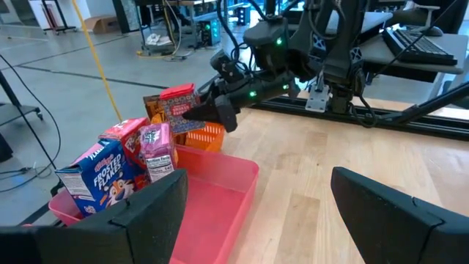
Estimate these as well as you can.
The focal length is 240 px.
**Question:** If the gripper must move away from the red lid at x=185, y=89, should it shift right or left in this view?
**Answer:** right

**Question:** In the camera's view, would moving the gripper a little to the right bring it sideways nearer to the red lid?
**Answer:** no

